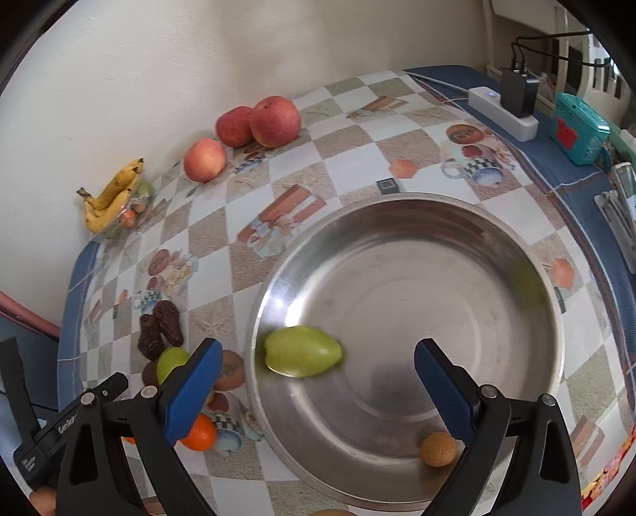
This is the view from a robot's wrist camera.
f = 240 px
the large green fruit at pixel [297, 351] physical width = 3.5 centimeters
the steel bowl/the small round tan fruit at pixel [438, 450] farther from lens = the steel bowl
the large green fruit at pixel [297, 351] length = 5.1 centimeters
